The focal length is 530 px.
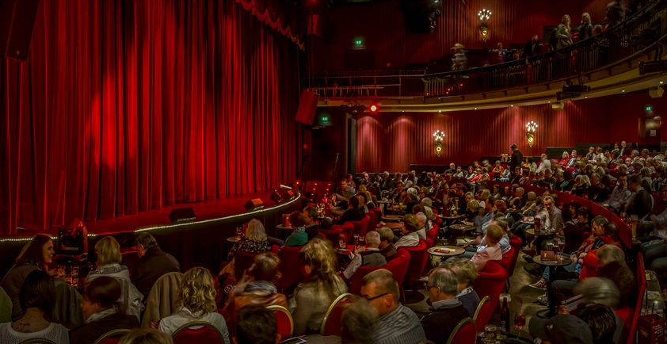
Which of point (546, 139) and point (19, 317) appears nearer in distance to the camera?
point (19, 317)

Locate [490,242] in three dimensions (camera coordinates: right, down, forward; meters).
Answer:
(1.79, 0.81, 6.13)

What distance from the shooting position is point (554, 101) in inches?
723

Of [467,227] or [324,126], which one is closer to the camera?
[467,227]

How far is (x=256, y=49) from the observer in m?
14.5

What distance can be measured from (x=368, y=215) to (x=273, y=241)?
7.84ft

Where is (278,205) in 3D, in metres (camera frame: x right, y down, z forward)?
(-1.09, 0.67, 10.54)

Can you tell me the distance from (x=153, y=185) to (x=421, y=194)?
648cm

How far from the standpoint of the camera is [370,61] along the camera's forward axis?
2315 cm

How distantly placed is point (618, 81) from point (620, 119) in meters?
5.41

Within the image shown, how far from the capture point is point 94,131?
8.28 meters

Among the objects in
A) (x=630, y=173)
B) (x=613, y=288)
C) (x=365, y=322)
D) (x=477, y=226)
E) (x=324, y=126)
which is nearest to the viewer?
(x=365, y=322)

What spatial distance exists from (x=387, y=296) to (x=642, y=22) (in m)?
10.9

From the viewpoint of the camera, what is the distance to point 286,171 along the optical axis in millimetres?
17278

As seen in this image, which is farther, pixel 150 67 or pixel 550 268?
pixel 150 67

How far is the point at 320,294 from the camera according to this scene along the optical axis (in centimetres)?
409

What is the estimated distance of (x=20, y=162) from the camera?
6791mm

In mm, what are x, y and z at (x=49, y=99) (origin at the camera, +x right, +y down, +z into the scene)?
(-3973, -1014, 7297)

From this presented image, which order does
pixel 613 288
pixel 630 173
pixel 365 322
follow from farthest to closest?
pixel 630 173
pixel 613 288
pixel 365 322

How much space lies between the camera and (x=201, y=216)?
841cm

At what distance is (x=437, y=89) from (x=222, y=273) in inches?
642

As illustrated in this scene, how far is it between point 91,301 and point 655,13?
37.6 feet

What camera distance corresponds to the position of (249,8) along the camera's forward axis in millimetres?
12170
